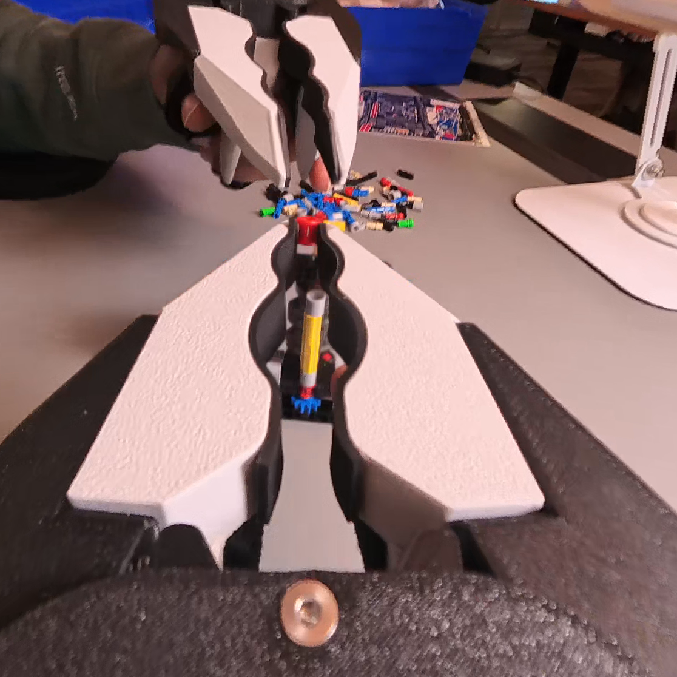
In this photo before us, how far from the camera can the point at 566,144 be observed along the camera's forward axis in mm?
543

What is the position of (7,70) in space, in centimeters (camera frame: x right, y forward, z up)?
(-22.8, 30.2, 18.6)

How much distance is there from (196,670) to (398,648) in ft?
0.063

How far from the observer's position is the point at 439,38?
2.060ft

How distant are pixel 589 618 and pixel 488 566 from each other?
1.1 cm

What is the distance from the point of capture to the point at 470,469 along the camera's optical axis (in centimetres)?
7.2

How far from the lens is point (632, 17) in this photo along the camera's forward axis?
0.349 meters

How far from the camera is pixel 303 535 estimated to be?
0.649 feet

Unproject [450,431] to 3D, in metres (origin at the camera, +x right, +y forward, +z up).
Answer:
(0.016, 0.077, -0.013)

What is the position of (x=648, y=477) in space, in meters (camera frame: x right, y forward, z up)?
(0.136, 0.234, -0.058)

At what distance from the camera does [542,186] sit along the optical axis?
454 mm

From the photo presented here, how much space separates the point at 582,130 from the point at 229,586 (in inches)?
26.68

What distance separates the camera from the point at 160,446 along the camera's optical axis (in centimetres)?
7.2

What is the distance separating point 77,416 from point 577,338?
287mm

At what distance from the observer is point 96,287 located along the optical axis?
0.287 meters

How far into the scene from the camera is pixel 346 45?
201 mm
